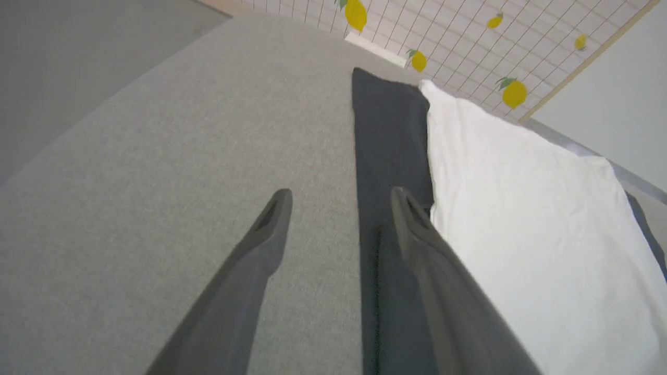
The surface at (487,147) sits 347 millimetres from the camera.
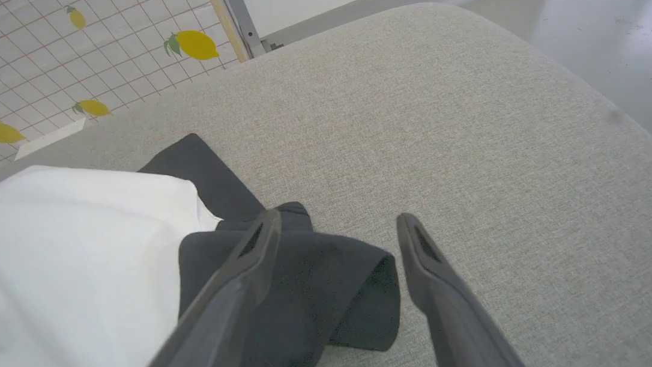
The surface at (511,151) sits 227 millimetres from the camera.
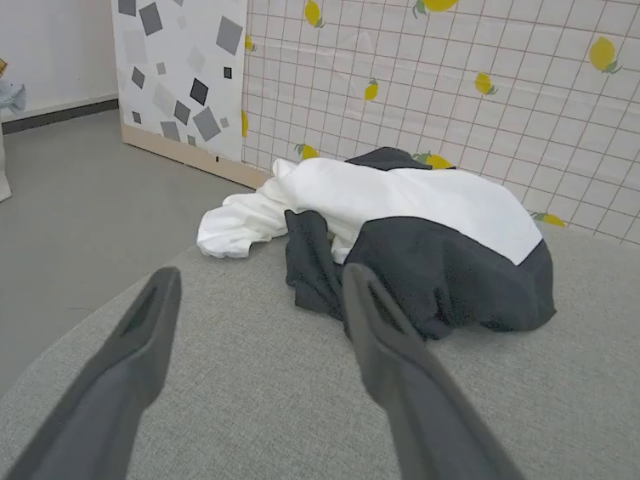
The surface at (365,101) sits 1064 millimetres from the camera.
